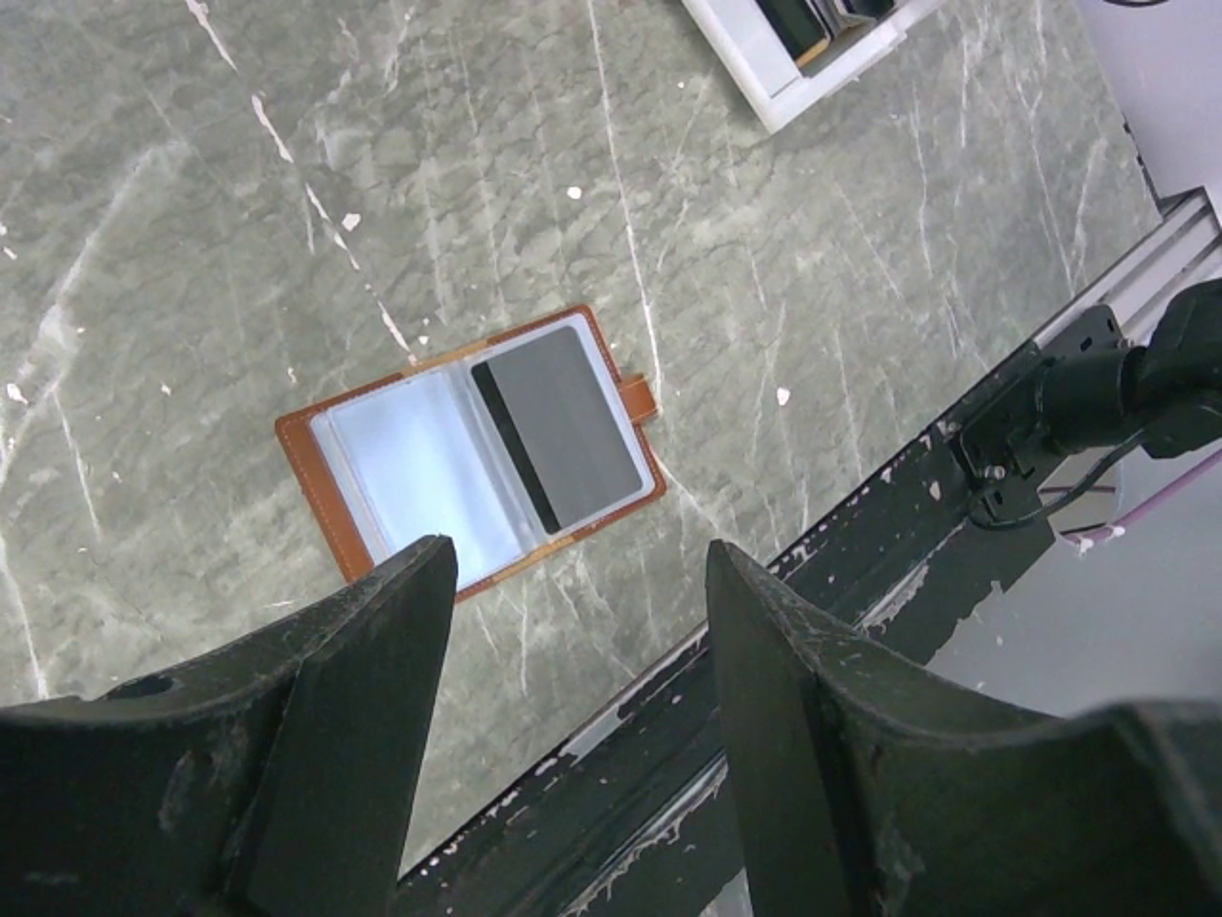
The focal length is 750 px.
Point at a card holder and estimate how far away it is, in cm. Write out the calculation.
Pixel: (506, 447)
Endpoints: (323, 526), (652, 398)
Size in the image = sqrt((652 - 323)**2 + (526 - 398)**2) = 353 px
True size ~ 16.5 cm
Distance from the camera = focal length * true size / size in the image = 750 * 16.5 / 353 = 35.1 cm
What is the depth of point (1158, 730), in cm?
3.4
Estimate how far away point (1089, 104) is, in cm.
57.5
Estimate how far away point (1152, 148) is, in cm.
63.7
